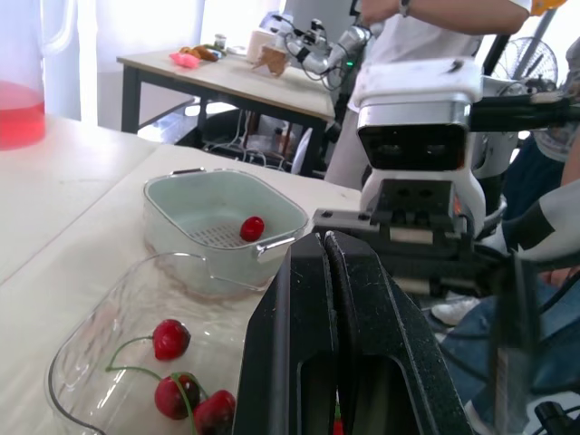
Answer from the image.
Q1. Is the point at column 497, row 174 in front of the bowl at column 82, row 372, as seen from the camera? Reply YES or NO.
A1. NO

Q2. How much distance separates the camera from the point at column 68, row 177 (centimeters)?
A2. 50.6 cm from the camera.

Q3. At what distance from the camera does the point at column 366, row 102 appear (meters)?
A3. About 0.139 m from the camera.

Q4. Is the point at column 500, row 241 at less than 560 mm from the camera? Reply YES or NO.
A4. YES

